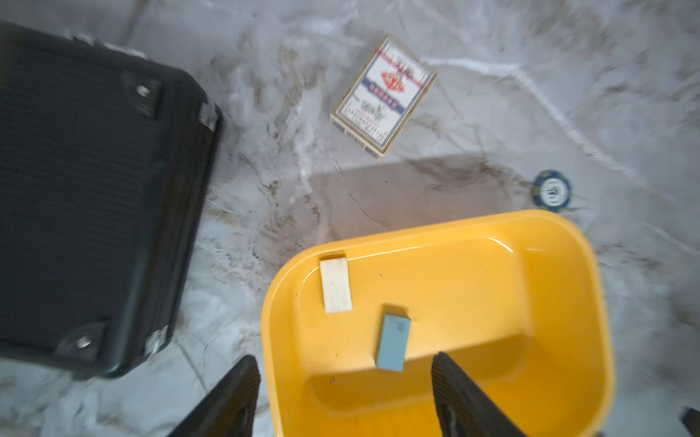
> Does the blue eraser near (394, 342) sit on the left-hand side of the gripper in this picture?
no
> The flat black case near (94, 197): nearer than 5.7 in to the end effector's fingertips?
no
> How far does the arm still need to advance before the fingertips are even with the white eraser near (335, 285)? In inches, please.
about 4.3 in
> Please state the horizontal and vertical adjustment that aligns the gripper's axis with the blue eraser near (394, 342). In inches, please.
1.7 in right and 3.7 in down
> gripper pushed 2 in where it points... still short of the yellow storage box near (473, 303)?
yes
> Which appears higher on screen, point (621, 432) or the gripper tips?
the gripper tips
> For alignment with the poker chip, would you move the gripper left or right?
right
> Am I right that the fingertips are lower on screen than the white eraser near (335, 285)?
yes
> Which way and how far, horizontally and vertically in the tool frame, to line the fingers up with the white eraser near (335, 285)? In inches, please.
0.4 in left and 2.1 in down
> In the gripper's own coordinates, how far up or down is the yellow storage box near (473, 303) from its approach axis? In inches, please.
3.0 in down
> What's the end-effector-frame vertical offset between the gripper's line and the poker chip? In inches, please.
0.3 in up
